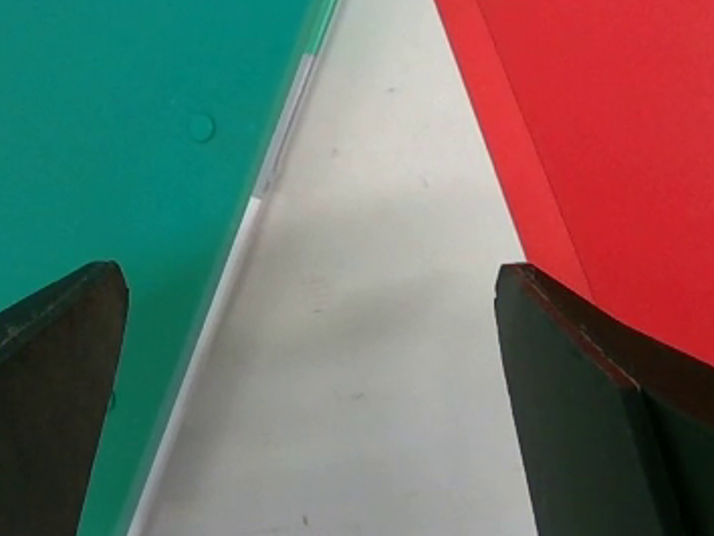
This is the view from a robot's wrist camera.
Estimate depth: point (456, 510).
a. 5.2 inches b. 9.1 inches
b
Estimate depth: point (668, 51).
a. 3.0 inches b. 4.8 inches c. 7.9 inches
c
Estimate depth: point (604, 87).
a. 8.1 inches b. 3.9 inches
a
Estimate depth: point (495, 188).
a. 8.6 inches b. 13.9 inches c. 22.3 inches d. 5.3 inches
a
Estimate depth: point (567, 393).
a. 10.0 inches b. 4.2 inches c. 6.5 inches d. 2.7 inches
b
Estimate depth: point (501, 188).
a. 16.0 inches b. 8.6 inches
b
